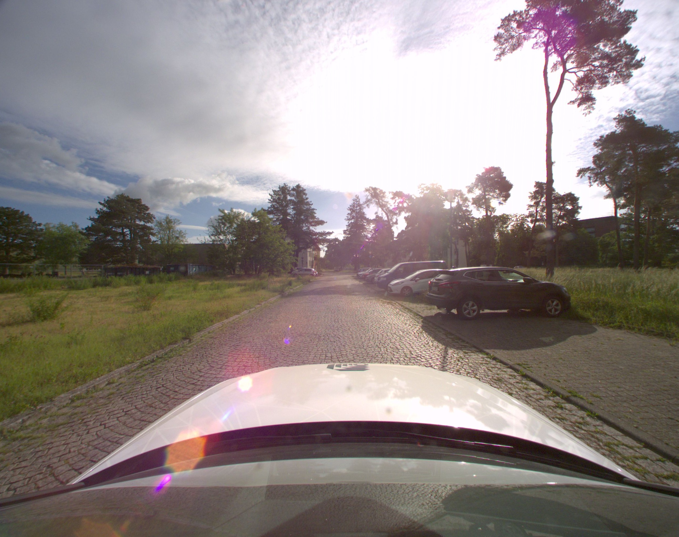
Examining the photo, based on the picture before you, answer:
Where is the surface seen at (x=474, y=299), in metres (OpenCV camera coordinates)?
(3.90, 0.95, 7.65)

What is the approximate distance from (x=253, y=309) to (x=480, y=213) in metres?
67.1

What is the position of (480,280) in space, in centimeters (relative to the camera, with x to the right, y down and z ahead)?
(468, 46, 872)

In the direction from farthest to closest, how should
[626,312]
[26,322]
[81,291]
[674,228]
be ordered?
[674,228], [81,291], [26,322], [626,312]

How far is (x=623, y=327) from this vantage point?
622cm

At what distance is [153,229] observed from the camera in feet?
197

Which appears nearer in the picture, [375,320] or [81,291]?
[375,320]

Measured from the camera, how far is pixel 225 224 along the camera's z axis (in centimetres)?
3618

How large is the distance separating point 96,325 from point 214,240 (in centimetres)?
3059

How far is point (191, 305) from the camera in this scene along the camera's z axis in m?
10.6

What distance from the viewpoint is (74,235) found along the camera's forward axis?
59.8 metres

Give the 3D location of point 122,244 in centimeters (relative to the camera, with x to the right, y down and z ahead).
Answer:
(-4912, -492, 5632)

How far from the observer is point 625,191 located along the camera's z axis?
111 ft

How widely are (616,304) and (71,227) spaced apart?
3527 inches

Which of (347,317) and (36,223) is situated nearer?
(347,317)

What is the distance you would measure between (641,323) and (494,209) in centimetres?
6459

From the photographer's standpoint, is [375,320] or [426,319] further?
[426,319]

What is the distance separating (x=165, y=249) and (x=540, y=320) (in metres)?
76.6

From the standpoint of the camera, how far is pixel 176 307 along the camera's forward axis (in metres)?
10.0

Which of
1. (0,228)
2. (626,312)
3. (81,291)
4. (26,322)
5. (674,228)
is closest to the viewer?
(626,312)

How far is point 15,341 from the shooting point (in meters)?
5.04

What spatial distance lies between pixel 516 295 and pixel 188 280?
24.8 meters

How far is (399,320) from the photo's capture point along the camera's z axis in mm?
7497
